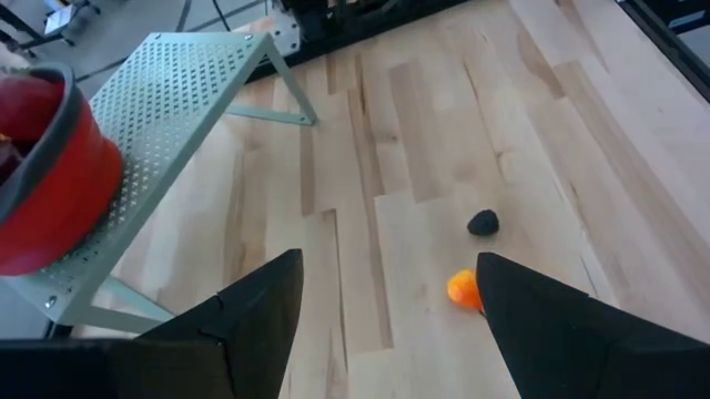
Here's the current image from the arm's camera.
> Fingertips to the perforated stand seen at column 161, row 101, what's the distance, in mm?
I estimate 366 millimetres.
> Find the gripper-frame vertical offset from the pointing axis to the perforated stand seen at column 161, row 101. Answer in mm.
Go 28 millimetres up.
